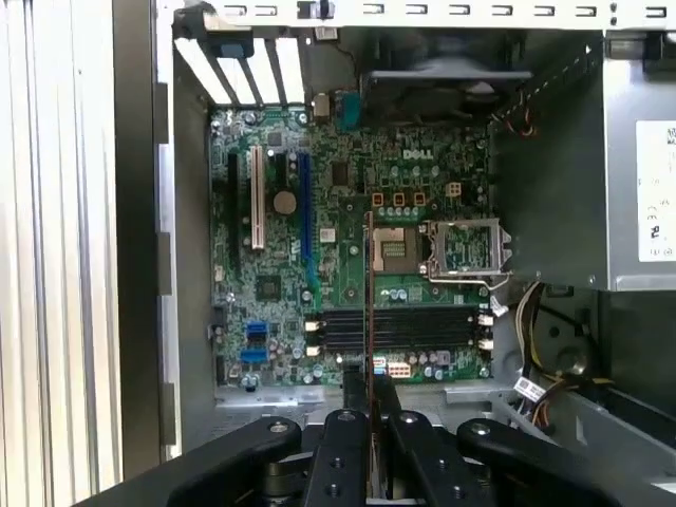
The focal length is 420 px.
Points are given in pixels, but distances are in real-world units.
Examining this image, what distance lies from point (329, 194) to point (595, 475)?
306mm

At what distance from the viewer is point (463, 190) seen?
372mm

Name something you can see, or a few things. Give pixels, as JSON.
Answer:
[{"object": "ram", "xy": [369, 286]}]

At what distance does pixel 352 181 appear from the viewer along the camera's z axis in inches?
14.52

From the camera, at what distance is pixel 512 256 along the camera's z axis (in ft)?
1.132

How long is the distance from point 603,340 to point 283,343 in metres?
0.295

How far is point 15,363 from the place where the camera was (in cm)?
37.2

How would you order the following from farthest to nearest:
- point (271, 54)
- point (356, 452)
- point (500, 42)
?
point (271, 54), point (500, 42), point (356, 452)

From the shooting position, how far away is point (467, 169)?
372mm

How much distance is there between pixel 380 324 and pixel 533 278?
0.425 ft

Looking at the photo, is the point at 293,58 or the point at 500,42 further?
the point at 293,58

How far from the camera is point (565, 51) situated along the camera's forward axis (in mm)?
249

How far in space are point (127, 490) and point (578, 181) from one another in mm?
275

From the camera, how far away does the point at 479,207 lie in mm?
373

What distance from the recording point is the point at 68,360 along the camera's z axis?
1.223ft

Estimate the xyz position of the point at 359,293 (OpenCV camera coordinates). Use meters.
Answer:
(0.018, 0.031, 0.370)

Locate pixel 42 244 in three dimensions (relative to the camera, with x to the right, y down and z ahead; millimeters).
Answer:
(-266, -13, 371)

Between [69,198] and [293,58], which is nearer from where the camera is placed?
[293,58]
